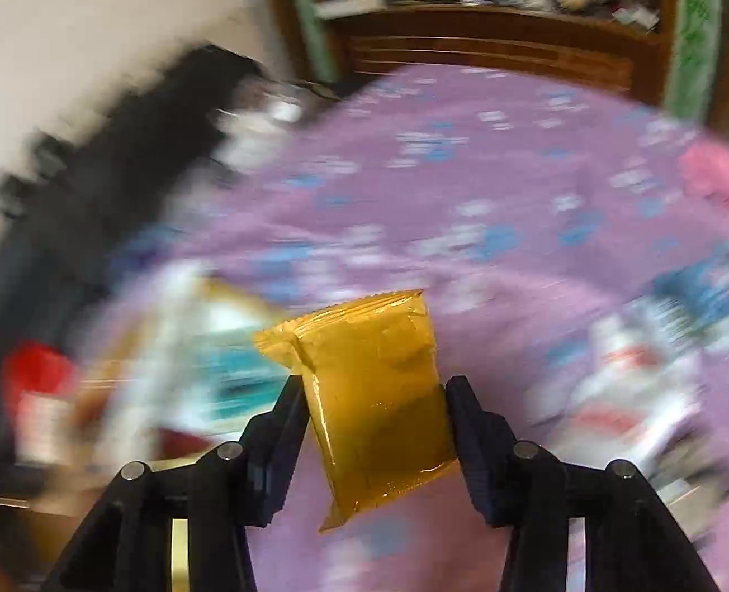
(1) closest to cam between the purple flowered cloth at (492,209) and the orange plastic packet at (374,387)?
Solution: The orange plastic packet.
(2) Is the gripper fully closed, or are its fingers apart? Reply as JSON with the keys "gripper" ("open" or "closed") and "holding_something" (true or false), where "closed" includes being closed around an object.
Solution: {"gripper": "closed", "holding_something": true}
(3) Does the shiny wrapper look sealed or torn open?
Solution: It looks sealed, with no visible tear.
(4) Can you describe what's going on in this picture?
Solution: A black two-fingered gripper is holding a shiny yellow-orange packet above a purple cloth patterned with blue and white. The background is blurred, with assorted items on both sides and a brown wooden piece of furniture at the top. A dark, blurry shape runs along the upper left next to a pale wall.
